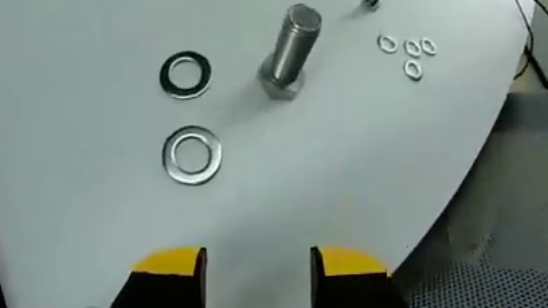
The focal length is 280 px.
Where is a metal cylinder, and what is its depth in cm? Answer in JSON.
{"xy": [300, 30], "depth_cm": 13.4}
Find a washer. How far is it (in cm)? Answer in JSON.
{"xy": [192, 132], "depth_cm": 17.5}
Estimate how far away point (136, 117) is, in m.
0.17
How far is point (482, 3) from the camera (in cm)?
28.3
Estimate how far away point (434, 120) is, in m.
0.20
